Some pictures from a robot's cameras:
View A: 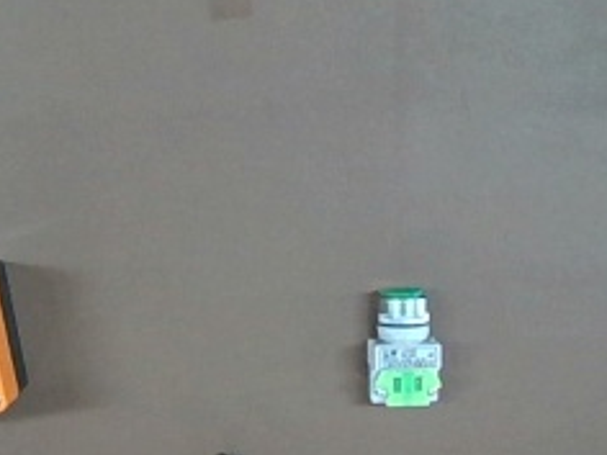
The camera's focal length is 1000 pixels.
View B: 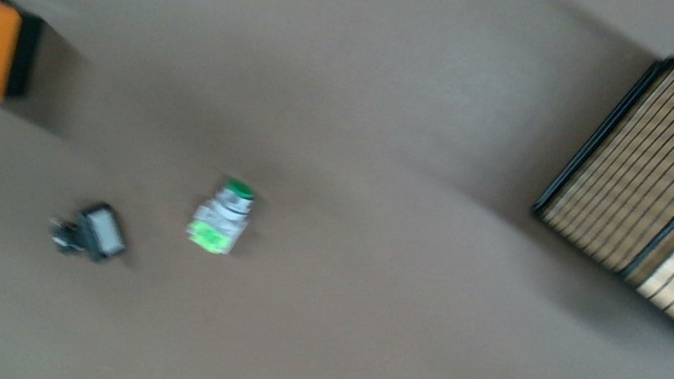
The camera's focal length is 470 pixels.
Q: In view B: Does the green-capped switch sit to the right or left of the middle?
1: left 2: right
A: 1
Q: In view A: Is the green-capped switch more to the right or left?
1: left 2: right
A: 2
